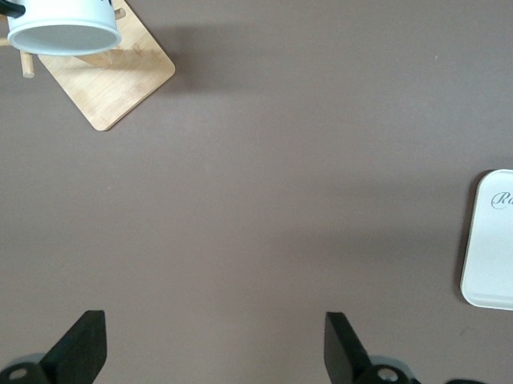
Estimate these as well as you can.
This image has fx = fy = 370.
my fingertips and the cup, less than 10 centimetres apart? No.
